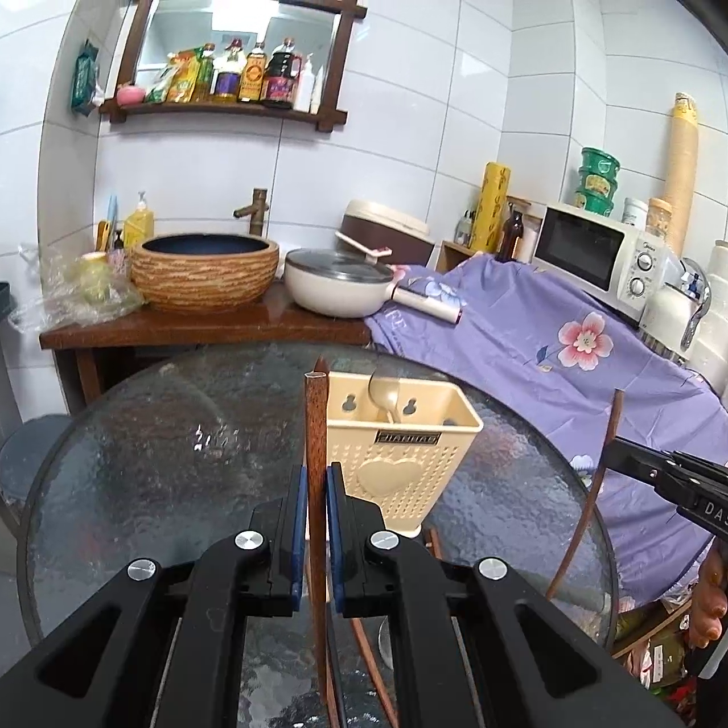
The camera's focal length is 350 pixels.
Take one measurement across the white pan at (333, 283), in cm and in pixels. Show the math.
Actual span ≈ 44.2 cm
Edges: (284, 271), (460, 317)
Apparent span = √((460 - 284)² + (317 - 271)²) = 182 px
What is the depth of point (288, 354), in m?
0.666
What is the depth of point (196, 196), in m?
0.940
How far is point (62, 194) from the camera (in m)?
0.607
